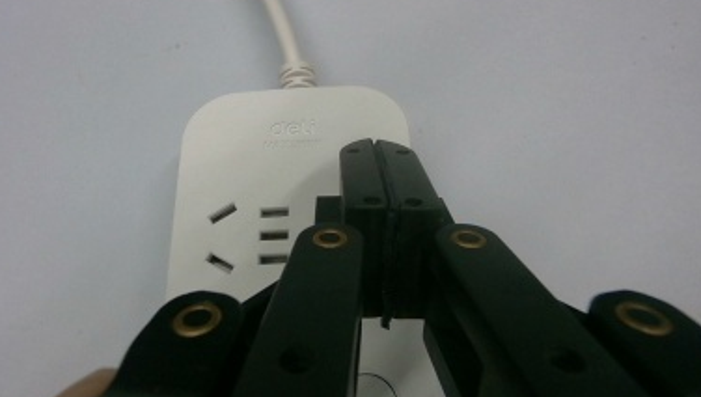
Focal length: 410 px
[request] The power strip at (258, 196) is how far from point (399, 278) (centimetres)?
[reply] approx. 5.0 centimetres
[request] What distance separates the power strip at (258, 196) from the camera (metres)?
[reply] approx. 0.115 metres
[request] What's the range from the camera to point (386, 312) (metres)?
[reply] approx. 0.087 metres
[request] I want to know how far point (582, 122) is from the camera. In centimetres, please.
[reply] approx. 15.4 centimetres
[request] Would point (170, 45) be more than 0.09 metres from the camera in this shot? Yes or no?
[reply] yes
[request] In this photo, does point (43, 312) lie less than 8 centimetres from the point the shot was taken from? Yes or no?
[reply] no
